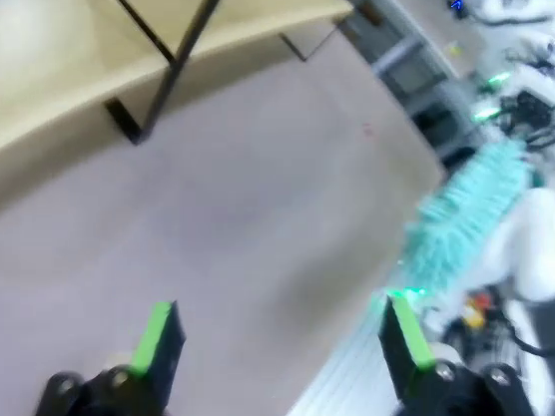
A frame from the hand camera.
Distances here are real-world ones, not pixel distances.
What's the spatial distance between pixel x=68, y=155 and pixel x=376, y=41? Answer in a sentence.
Taking depth into account, pixel x=68, y=155 and pixel x=376, y=41 are 271.9 cm apart.
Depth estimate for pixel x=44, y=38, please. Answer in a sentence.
Relative to the camera, pixel x=44, y=38 sits at a depth of 26.6 cm.
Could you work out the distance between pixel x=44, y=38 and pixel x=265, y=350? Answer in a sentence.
A string stretched from pixel x=44, y=38 to pixel x=265, y=350 would measure 44.3 cm.
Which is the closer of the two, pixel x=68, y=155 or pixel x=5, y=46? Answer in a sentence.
Between pixel x=68, y=155 and pixel x=5, y=46, the one more in the foreground is pixel x=5, y=46.
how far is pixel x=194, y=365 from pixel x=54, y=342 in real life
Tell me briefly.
The straight-line distance between pixel x=54, y=342 and pixel x=194, y=365 is 16.5 cm.
